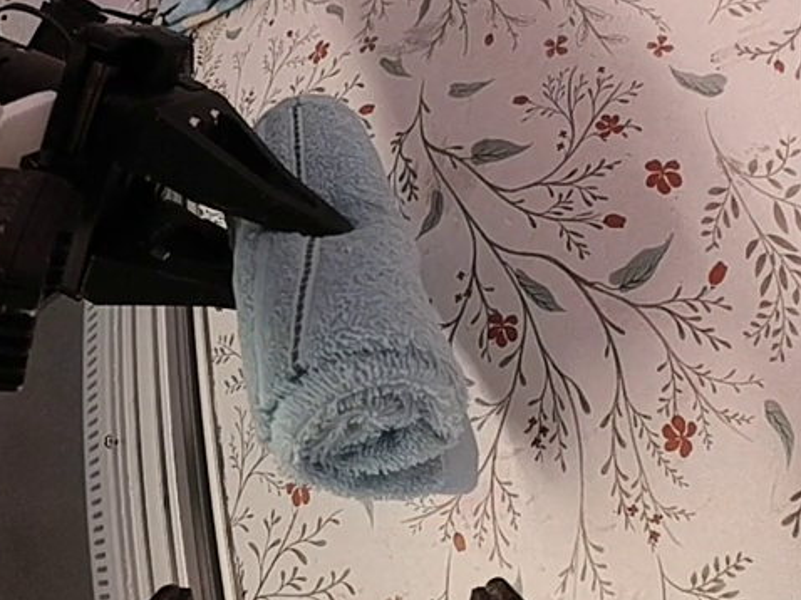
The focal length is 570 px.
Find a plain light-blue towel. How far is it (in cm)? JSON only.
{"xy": [357, 387], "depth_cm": 12.9}
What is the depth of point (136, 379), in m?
0.417
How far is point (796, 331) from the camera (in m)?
0.155
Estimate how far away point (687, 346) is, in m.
0.183
